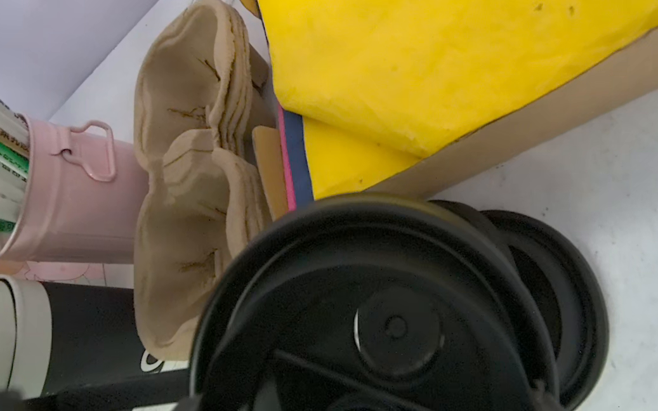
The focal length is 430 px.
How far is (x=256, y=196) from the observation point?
23.4 centimetres

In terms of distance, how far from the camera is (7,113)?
0.266 metres

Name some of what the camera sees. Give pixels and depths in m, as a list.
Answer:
- glossy round black plastic lid [391,326]: 0.090 m

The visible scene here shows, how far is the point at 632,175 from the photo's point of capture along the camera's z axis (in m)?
0.169

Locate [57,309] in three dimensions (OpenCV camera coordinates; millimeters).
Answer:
(-163, 58, 278)

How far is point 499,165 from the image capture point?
0.204 meters

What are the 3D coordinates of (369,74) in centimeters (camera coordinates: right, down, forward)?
(2.1, -6.2, 20.8)

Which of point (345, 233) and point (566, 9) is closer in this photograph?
point (345, 233)

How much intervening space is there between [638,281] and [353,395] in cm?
14.1

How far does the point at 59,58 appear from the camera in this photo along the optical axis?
21.19 inches

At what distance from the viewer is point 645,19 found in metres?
0.136

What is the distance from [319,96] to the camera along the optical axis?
225 mm

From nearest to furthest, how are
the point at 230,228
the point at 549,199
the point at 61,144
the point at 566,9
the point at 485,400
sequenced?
the point at 485,400, the point at 566,9, the point at 549,199, the point at 230,228, the point at 61,144

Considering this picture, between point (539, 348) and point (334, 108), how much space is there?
152 millimetres

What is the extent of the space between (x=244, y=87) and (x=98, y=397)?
0.166 m

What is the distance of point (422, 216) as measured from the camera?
3.73 inches

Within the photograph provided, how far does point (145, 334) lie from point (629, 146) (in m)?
0.268

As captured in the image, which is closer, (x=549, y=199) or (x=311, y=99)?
(x=549, y=199)
